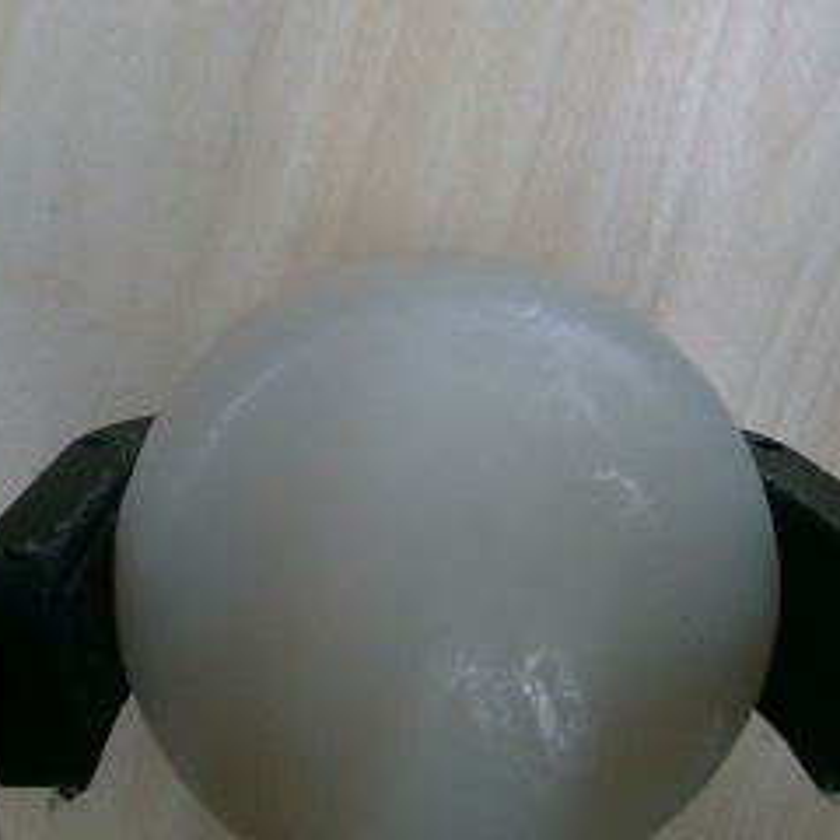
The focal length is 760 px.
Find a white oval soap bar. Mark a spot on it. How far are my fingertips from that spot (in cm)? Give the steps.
Where the fingertips would meet: at (418, 470), depth ≈ 11.4 cm
White oval soap bar: at (449, 540), depth ≈ 6.8 cm
Ahead = object depth - fingertip depth = 6.8 - 11.4 = -4.6 cm
Right of the fingertips ≈ -0.1 cm
Down from the fingertips ≈ 0.3 cm
Total distance = √(ahead² + right² + down²) = √((-4.6)² + (-0.1)² + 0.3²) = 4.6 cm
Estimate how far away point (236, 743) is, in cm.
7.1
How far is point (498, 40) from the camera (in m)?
0.113
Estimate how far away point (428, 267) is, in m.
0.073
